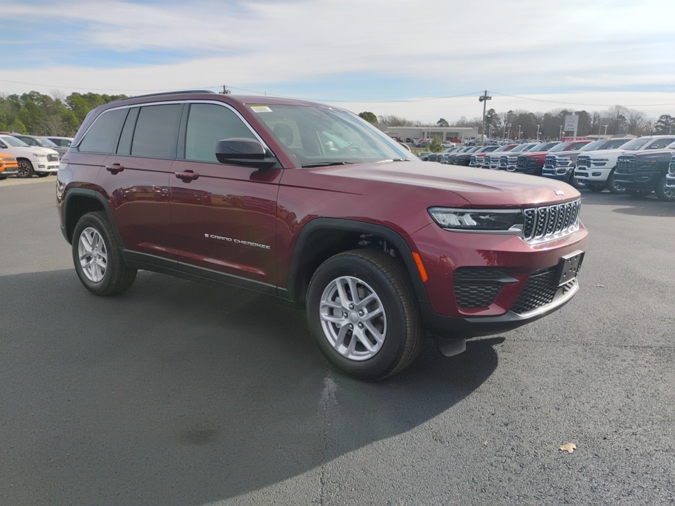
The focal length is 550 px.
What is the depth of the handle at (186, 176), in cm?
398.1
